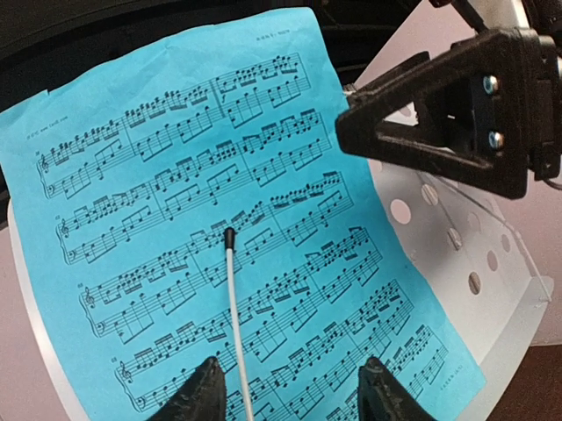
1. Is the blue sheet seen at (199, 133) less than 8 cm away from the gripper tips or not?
No
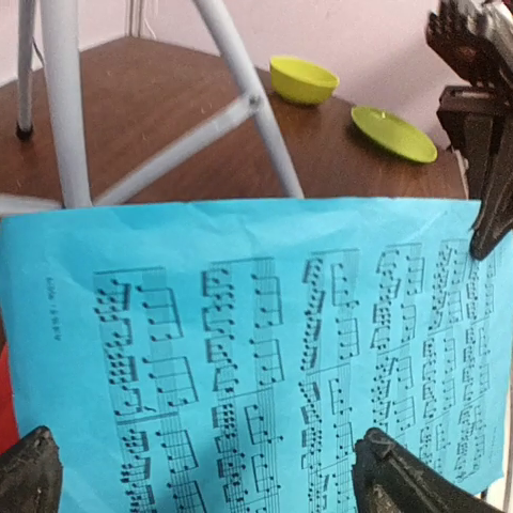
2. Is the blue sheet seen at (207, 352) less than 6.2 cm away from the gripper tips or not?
Yes
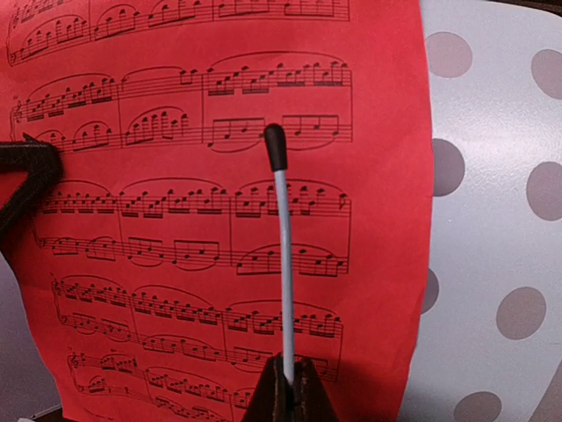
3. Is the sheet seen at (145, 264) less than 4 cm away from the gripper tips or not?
No
